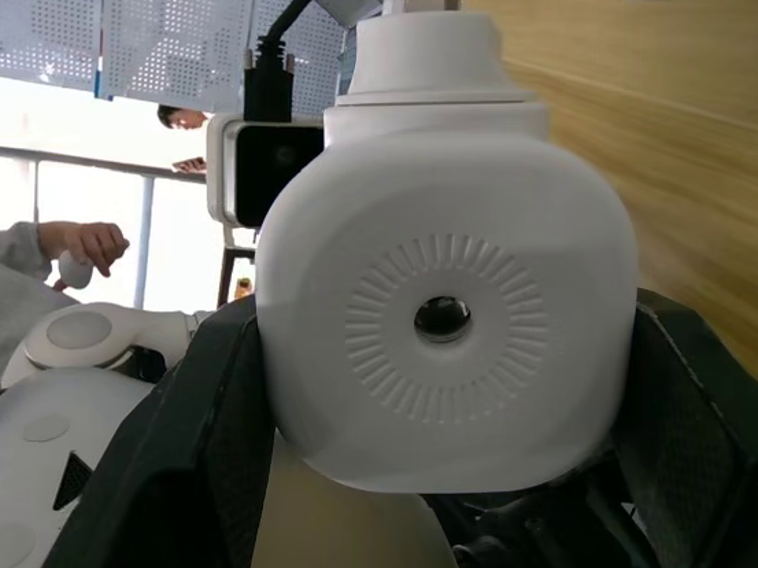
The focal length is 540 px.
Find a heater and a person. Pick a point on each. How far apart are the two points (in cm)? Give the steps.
Heater: pixel (443, 314), depth ~ 8.2 cm
Person: pixel (34, 265), depth ~ 95.5 cm
Gap across the image ~ 64.6 cm
Depth gap = 95.5 - 8.2 = 87.3 cm
Distance = sqrt(gap across the image**2 + depth gap**2) = sqrt(64.6**2 + 87.3**2) = 108.6 cm
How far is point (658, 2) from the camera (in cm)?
37.9
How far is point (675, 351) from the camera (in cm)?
6.9
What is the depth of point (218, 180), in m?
0.22
